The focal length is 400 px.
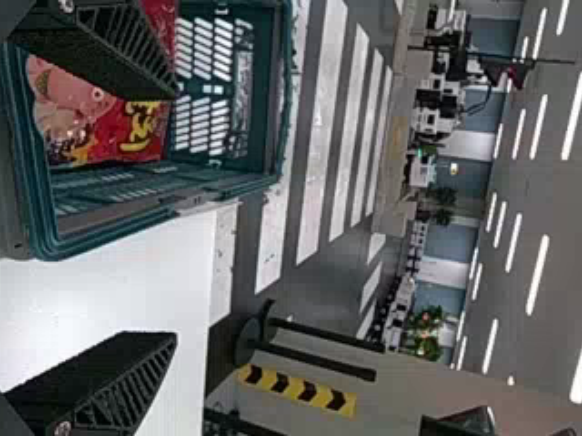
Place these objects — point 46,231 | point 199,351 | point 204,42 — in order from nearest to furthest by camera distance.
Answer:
point 46,231 < point 204,42 < point 199,351

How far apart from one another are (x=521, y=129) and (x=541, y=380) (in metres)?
6.577

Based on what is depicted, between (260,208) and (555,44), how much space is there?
7.554 meters

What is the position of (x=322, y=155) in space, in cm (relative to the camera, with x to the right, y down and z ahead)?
(28.9, -56.0, 350.1)

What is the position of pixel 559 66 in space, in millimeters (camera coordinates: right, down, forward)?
(4819, -2742, 6610)

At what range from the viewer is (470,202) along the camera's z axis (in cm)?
1224.6

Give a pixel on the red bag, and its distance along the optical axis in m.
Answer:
[100,115], 0.347 m

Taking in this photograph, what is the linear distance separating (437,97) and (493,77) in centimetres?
290.1

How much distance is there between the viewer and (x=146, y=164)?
0.470m

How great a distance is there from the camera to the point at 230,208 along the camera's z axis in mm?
2181

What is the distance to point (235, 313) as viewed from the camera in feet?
8.166

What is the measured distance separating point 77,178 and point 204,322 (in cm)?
37.7

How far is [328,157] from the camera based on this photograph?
365.9 centimetres

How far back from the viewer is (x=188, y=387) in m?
0.666

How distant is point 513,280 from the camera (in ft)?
23.757

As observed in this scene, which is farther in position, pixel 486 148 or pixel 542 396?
pixel 486 148

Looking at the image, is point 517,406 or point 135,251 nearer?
point 135,251

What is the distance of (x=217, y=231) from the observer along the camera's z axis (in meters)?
2.106
